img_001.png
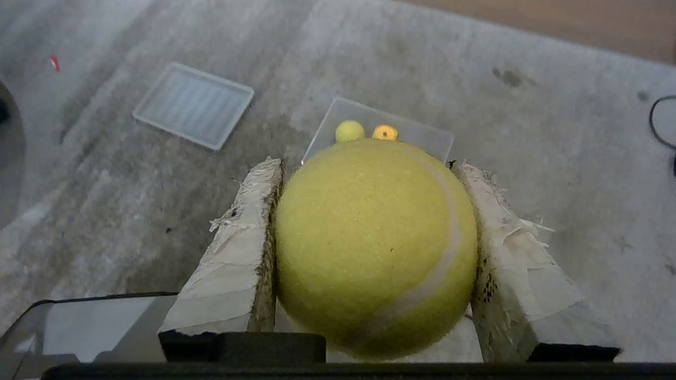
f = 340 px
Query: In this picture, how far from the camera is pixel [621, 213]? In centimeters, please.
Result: Approximately 67 cm.
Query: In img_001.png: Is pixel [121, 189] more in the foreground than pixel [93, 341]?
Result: no
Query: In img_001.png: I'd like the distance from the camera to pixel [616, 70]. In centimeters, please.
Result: Looks like 78 cm.
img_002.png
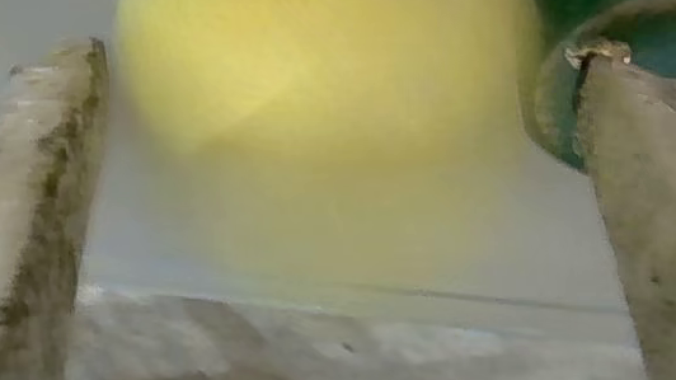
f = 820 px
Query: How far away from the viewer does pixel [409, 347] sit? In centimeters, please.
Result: Maybe 31 cm.
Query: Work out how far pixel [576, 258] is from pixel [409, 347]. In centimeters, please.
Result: Approximately 8 cm.
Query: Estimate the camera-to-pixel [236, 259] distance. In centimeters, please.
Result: Maybe 29 cm.
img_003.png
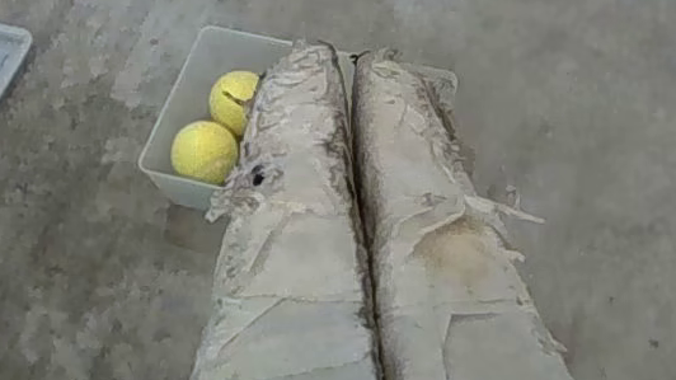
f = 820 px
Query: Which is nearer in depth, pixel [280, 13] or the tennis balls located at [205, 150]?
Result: The tennis balls located at [205, 150] is closer to the camera.
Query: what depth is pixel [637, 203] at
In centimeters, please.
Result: Looks like 79 cm.
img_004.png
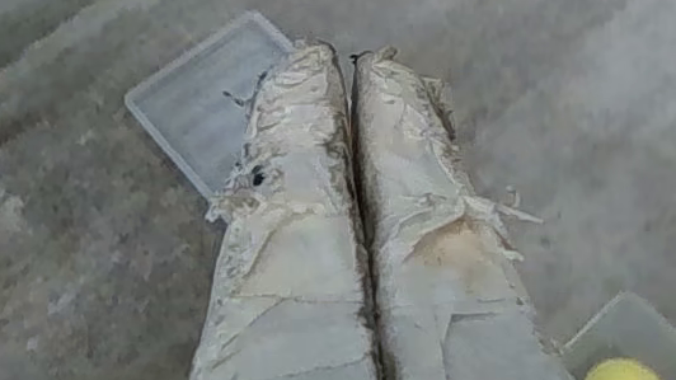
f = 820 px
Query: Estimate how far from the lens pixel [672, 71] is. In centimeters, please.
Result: I'd estimate 86 cm.
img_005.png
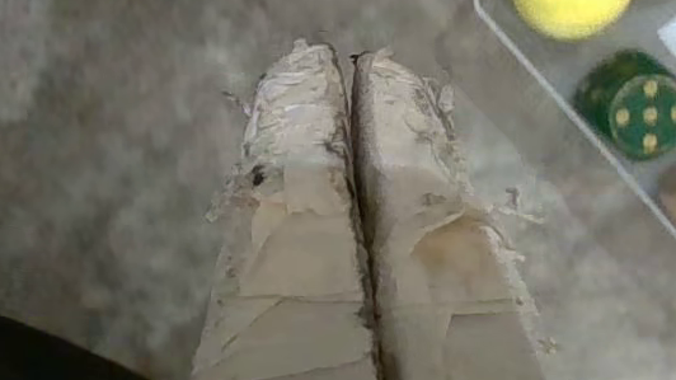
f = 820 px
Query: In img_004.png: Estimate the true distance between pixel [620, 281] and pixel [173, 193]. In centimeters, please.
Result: Straight line: 43 cm.
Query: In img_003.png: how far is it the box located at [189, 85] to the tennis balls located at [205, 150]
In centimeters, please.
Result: It comes to 11 cm.
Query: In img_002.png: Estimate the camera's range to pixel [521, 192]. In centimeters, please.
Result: It's roughly 23 cm from the lens.
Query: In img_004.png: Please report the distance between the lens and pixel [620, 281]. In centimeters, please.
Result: 75 cm or so.
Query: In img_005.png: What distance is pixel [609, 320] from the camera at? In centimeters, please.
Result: Roughly 56 cm.
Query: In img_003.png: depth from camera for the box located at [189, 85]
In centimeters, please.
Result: About 84 cm from the camera.
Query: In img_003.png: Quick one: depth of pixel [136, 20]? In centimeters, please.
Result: It's roughly 93 cm from the lens.
